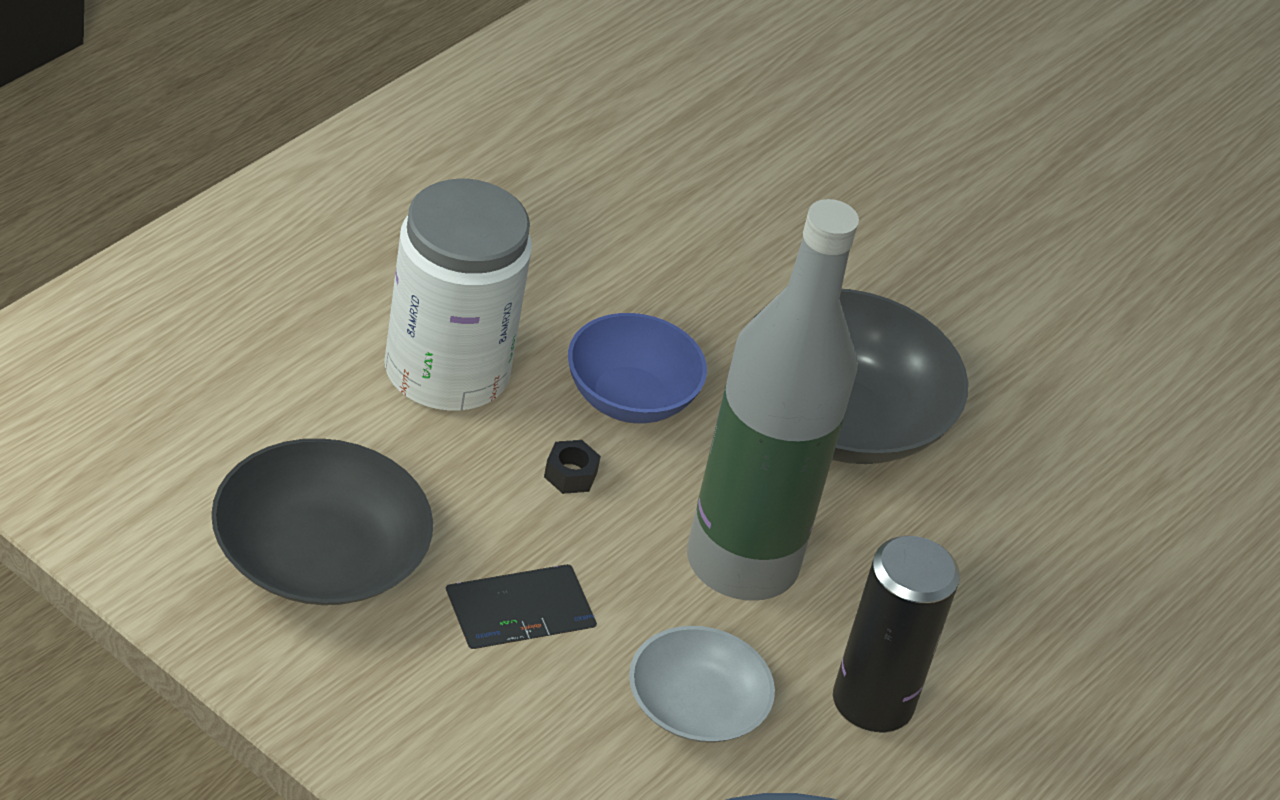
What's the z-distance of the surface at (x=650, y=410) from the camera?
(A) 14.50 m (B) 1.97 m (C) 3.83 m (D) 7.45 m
B
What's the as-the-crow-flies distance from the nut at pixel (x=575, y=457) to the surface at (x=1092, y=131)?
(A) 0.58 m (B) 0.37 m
A
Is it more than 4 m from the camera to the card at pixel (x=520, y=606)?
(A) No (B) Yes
A
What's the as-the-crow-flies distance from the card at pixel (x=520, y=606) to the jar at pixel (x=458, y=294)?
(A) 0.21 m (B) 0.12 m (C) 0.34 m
A
